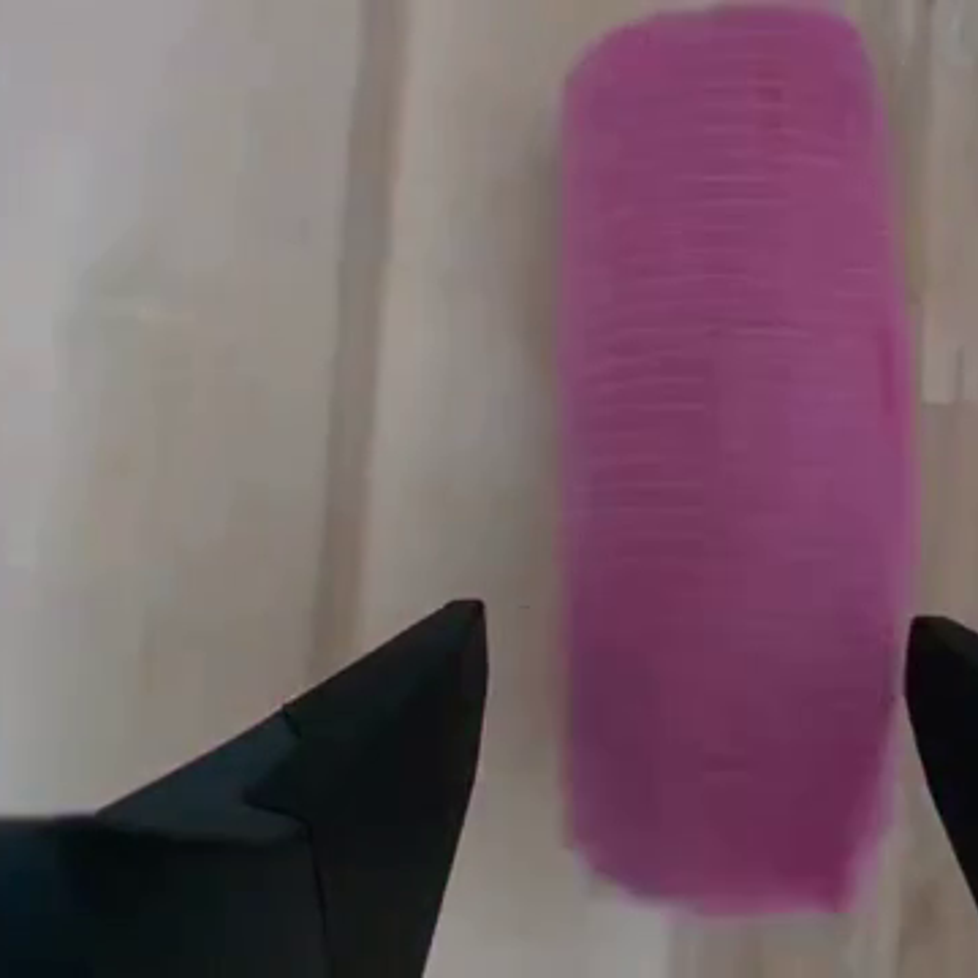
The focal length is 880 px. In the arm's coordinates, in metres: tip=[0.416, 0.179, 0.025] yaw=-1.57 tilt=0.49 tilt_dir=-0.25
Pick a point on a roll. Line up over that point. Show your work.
Roll: pixel (732, 438)
Going straight down, the gripper lands at: (707, 643)
Error right in the image ≈ 0.002 m
Error up in the image ≈ 0.024 m
Image right, in the arm's axes = (cos(yaw), sin(yaw)) = (cos(-1.57), sin(-1.57)) = (0.001, -1.000)
Image up, in the arm's axes = (-sin(yaw), cos(yaw)) = (1.000, 0.001)
Move = error right × image right + error up × image up = 0.002 × (0.001, -1.000) + 0.024 × (1.000, 0.001) = (0.024, -0.002) m
Target = tip + move = (0.416, 0.179) + (0.024, -0.002) = (0.440, 0.177) m
Length of the move = √(0.024² + (-0.002)²) = 0.024 m
Lined up before the move (within 0.02 m)? 0.024 ≥ 0.02, so no
